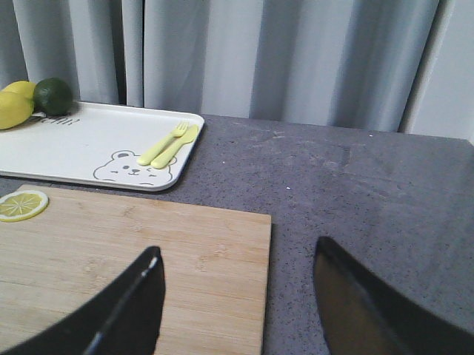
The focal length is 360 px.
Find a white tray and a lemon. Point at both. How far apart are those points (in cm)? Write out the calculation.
White tray: pixel (92, 146), depth ~ 60.7 cm
Lemon: pixel (17, 107), depth ~ 62.3 cm
Offset in the image plane ~ 14.8 cm
Depth offset = 62.3 - 60.7 = 1.6 cm
Total distance = sqrt(offset in the image plane**2 + depth offset**2) = sqrt(14.8**2 + 1.6**2) = 14.9 cm
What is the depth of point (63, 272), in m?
0.36
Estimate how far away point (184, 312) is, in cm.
32.8
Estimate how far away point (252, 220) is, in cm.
44.2
